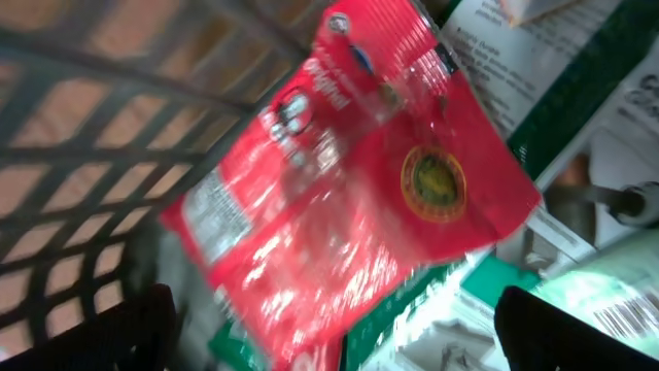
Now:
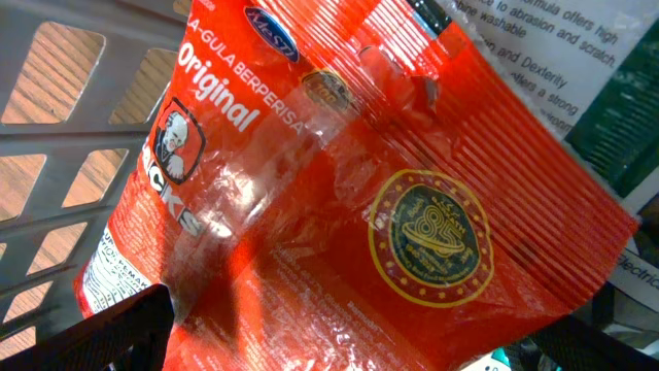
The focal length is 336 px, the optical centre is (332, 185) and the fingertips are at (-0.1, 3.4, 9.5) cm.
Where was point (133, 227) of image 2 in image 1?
[244, 165]
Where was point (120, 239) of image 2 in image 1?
[228, 174]
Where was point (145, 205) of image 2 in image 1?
[260, 150]
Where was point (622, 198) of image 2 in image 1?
[533, 181]
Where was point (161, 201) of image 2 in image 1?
[276, 146]
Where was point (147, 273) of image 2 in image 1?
[246, 197]
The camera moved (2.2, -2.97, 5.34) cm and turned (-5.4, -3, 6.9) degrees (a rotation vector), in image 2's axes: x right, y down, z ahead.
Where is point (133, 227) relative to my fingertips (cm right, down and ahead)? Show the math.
Match in image 1: (244, 165)
Lens distortion: small
With the camera's turn undone = (244, 165) rotated by (5.4, 3, -6.9) degrees = (258, 143)
Disparity in x = 258 - 133 = 125 px
Pixels from centre = 258 - 332 = -74 px
Depth = (focal length * move right - pixels from centre * move ahead) / disparity = (336 * 2.2 - (-74) * 5.34) / 125 = (739.2 - (-395.16)) / 125 = 1134.36 / 125 = 9.1 cm
Right of the camera = (x - centre x) * depth / focal length = (133 - 332) * 9.1 / 336 = -5.4 cm
Down from the camera = (y - centre y) * depth / focal length = (227 - 185) * 9.1 / 336 = 1.1 cm
Offset = (right, down, depth) - fingertips = (-5.4, 1.1, 9.1) - (-0.1, 3.4, 9.5) = (-5.3, -2.3, -0.4) cm
Between the fingers? no
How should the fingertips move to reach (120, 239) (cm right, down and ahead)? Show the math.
Match in image 1: (228, 174)
Lens distortion: small
With the camera's turn undone = (228, 174) rotated by (5.4, 3, -6.9) degrees = (244, 154)
Disparity in x = 244 - 120 = 124 px
Pixels from centre = 244 - 332 = -88 px
Depth = (focal length * move right - pixels from centre * move ahead) / disparity = (336 * 2.2 - (-88) * 5.34) / 124 = (739.2 - (-469.92)) / 124 = 1209.12 / 124 = 9.8 cm
Right of the camera = (x - centre x) * depth / focal length = (120 - 332) * 9.8 / 336 = -6.2 cm
Down from the camera = (y - centre y) * depth / focal length = (239 - 185) * 9.8 / 336 = 1.6 cm
Offset = (right, down, depth) - fingertips = (-6.2, 1.6, 9.8) - (-0.1, 3.4, 9.5) = (-6.1, -1.8, 0.3) cm
Between the fingers? no
